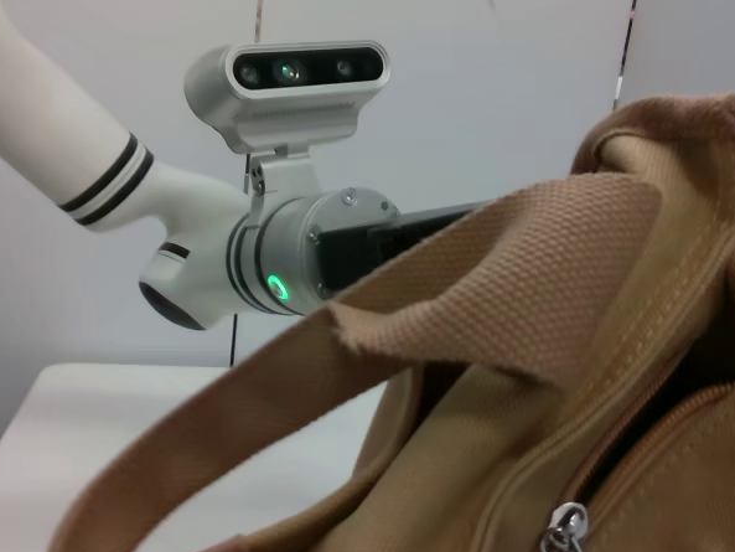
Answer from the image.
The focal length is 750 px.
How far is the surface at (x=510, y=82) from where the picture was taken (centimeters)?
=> Maybe 81.9 centimeters.
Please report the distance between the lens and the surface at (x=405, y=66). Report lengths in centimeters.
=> Approximately 79.5 centimeters.
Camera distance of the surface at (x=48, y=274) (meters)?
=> Approximately 0.756 meters.
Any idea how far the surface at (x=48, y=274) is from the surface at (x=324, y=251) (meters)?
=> Close to 0.584 meters.
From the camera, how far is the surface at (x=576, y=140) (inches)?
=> About 33.5 inches from the camera.
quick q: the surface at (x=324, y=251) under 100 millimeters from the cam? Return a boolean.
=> false
